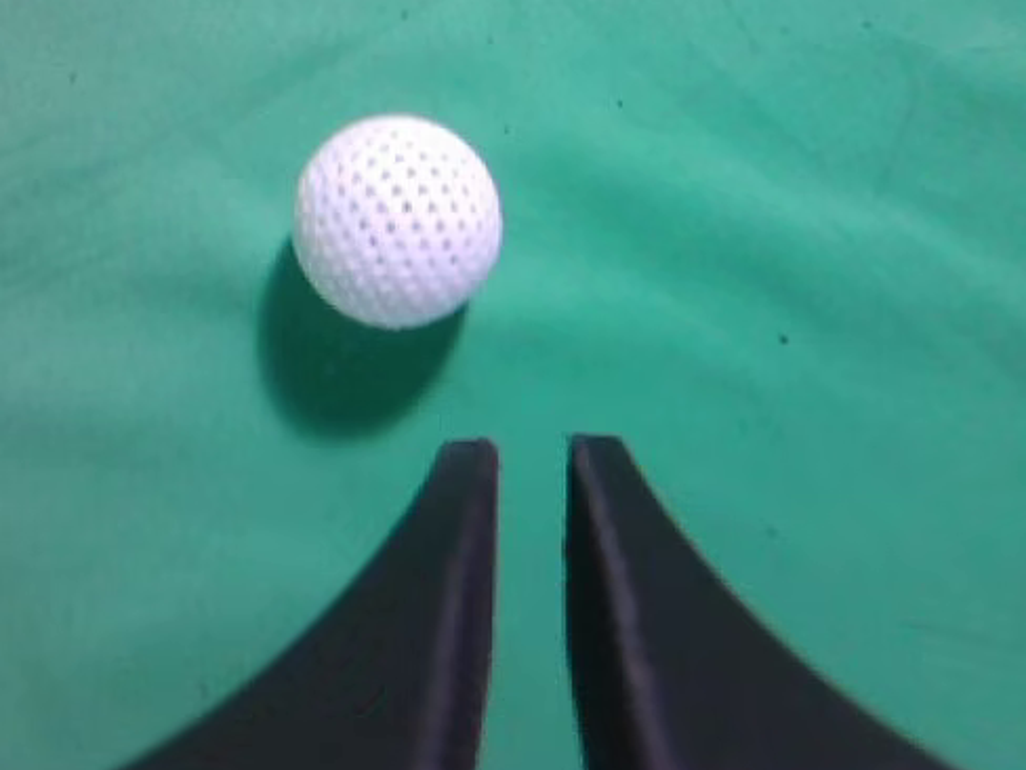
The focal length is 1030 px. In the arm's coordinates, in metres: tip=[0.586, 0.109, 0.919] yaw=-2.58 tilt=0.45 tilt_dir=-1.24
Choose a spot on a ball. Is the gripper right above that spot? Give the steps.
Ball: at (398, 211)
Spot straight below the gripper: (481, 422)
Error right in the picture ~ -0.019 m
Error up in the picture ~ 0.041 m
Picture right, in the arm's axes = (cos(yaw), sin(yaw)) = (cos(-2.58), sin(-2.58)) = (-0.846, -0.533)
Picture up, in the arm's axes = (-sin(yaw), cos(yaw)) = (0.533, -0.846)
Move = error right * picture right + error up * picture up = -0.019 * (-0.846, -0.533) + 0.041 * (0.533, -0.846) = (0.038, -0.025) m
New position = tip + move = (0.586, 0.109) + (0.038, -0.025) = (0.624, 0.084) m
Length of the move = sqrt(0.038**2 + (-0.025)**2) = 0.045 m
Lined up (within 0.02 m)? 0.045 >= 0.02, so no
